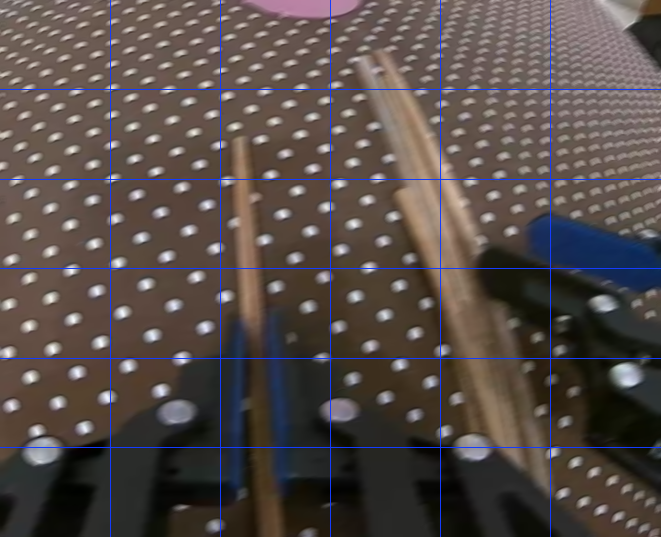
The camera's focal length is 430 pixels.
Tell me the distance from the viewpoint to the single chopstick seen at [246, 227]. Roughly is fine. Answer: Around 13 centimetres
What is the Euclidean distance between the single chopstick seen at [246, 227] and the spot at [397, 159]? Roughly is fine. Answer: Around 7 centimetres
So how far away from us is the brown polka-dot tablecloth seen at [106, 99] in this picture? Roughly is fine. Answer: Around 15 centimetres
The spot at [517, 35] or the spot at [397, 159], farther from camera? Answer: The spot at [517, 35]
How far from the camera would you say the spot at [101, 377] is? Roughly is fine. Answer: Around 11 centimetres
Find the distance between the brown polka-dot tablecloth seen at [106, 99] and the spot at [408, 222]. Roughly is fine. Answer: Around 13 centimetres
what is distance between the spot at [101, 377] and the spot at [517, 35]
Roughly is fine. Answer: Around 29 centimetres
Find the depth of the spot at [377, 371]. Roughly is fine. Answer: Around 13 centimetres
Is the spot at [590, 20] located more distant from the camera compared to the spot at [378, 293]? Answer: Yes
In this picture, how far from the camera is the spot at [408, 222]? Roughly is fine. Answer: Around 15 centimetres
